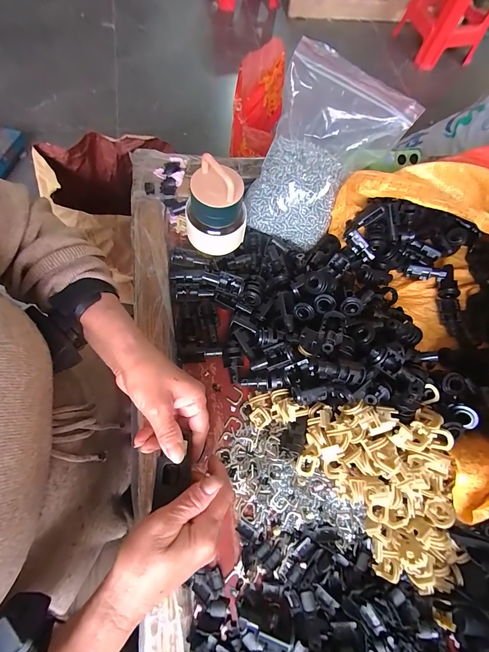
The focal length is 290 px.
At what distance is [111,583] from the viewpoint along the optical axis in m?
0.202

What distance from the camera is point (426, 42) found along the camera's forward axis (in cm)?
158.4

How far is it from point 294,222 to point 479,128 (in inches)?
29.77

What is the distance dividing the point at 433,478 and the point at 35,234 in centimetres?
47.4

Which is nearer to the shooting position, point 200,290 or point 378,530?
point 378,530

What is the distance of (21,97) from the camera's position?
1.516 metres

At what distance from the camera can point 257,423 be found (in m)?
0.348

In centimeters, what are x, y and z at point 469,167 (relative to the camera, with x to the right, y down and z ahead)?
(23.0, -16.2, 29.7)

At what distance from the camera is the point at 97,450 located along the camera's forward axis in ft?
1.034

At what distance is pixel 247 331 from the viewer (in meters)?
0.366

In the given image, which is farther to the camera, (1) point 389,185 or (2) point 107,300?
(1) point 389,185

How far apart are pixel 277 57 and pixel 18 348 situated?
2.544 feet

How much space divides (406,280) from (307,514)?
34.3cm

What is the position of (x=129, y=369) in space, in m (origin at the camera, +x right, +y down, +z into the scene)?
(-0.099, 0.038, 0.250)

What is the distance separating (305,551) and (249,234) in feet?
1.297

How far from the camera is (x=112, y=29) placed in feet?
5.678

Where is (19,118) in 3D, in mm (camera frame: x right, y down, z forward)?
(-1112, -1025, 1432)

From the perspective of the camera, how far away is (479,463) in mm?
288

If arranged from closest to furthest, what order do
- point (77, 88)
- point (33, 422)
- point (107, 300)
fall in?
point (33, 422)
point (107, 300)
point (77, 88)

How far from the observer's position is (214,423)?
35.2 centimetres

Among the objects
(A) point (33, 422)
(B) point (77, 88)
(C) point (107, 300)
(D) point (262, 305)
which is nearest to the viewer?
(A) point (33, 422)

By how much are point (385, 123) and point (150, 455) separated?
0.479 metres
